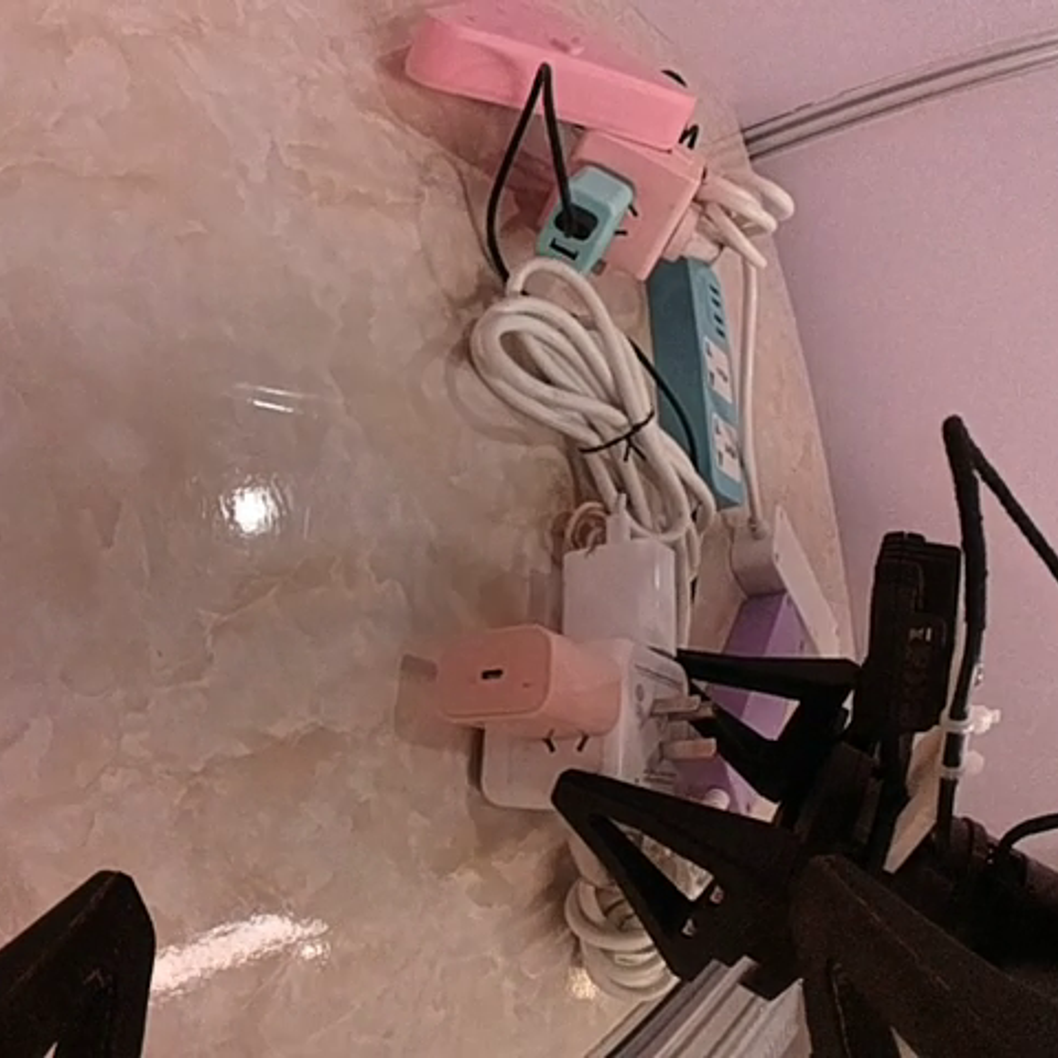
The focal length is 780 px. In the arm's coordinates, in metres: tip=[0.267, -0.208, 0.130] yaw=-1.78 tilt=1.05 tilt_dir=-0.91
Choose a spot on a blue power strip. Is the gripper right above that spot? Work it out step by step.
Blue power strip: pixel (684, 287)
Spot straight below the gripper: (104, 825)
Error right in the image ≈ 0.308 m
Error up in the image ≈ 0.283 m
Image right, in the arm's axes = (cos(yaw), sin(yaw)) = (cos(-1.78), sin(-1.78)) = (-0.208, -0.978)
Image up, in the arm's axes = (-sin(yaw), cos(yaw)) = (0.978, -0.208)
Move = error right × image right + error up × image up = 0.308 × (-0.208, -0.978) + 0.283 × (0.978, -0.208) = (0.213, -0.360) m
New position = tip + move = (0.267, -0.208) + (0.213, -0.360) = (0.480, -0.568) m
Length of the move = √(0.213² + (-0.360)²) = 0.418 m
Lined up (within 0.02 m)? 0.418 ≥ 0.02, so no
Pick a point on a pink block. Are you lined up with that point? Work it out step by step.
Pink block: pixel (479, 49)
Spot straight below the gripper: (104, 825)
Error right in the image ≈ 0.088 m
Error up in the image ≈ 0.283 m
Image right, in the arm's axes = (cos(yaw), sin(yaw)) = (cos(-1.78), sin(-1.78)) = (-0.208, -0.978)
Image up, in the arm's axes = (-sin(yaw), cos(yaw)) = (0.978, -0.208)
Move = error right × image right + error up × image up = 0.088 × (-0.208, -0.978) + 0.283 × (0.978, -0.208) = (0.258, -0.145) m
New position = tip + move = (0.267, -0.208) + (0.258, -0.145) = (0.525, -0.353) m
Length of the move = √(0.258² + (-0.145)²) = 0.296 m
Lined up (within 0.02 m)? 0.296 ≥ 0.02, so no
